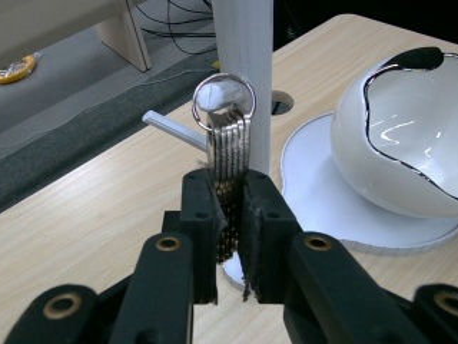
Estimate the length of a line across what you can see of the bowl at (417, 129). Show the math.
True span ≈ 12.3 cm
Edge pixels: (416, 49), (416, 215)
Span in the image = 215 - 49 = 166 px
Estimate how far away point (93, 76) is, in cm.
171.7
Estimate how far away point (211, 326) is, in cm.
24.9
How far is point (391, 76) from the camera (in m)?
0.247
